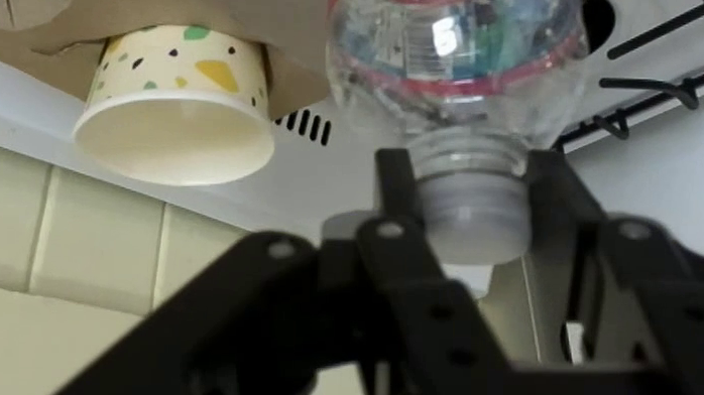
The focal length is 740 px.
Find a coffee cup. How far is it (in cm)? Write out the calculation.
Pixel: (181, 69)
Endpoints: (85, 105), (269, 105)
Size in pixels = 269 - 85 = 184 px
Physical size ≈ 7.8 cm
Depth = focal length · physical size / size in pixels = 740 · 7.8 / 184 = 31.4 cm
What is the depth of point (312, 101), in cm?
37.0
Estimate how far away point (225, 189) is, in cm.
49.9
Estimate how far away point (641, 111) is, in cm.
58.3
